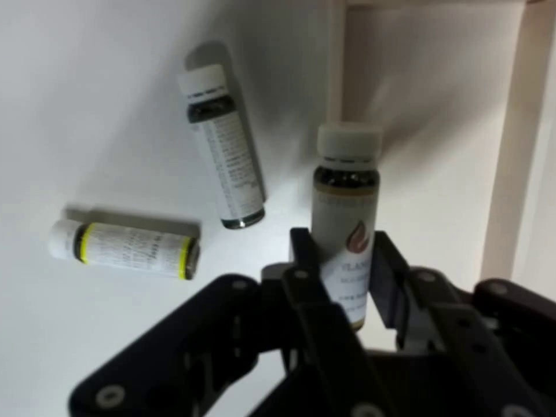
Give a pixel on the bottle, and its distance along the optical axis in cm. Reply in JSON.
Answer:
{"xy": [346, 212], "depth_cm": 15.4}

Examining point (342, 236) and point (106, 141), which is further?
point (106, 141)

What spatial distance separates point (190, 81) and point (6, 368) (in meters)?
0.238

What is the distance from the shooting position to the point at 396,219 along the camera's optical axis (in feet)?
0.753

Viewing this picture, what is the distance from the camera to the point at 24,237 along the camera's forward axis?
24.7 centimetres

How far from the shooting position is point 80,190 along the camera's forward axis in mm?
235

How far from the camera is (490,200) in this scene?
223mm

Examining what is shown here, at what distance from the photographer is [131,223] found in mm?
240

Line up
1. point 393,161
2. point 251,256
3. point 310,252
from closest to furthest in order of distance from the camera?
point 310,252
point 393,161
point 251,256

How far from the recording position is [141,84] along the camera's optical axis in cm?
21.3

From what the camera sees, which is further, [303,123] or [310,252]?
[303,123]

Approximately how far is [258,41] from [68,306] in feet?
0.642

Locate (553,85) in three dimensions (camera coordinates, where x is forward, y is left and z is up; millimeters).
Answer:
(201, -128, 57)

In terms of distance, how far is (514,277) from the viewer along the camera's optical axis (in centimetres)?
23.3

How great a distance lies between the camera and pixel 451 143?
21.4cm

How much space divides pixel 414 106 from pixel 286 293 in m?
0.133

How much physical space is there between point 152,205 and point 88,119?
2.20 inches

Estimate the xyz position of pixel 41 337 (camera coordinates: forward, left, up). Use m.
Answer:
(0.271, 0.154, -0.084)
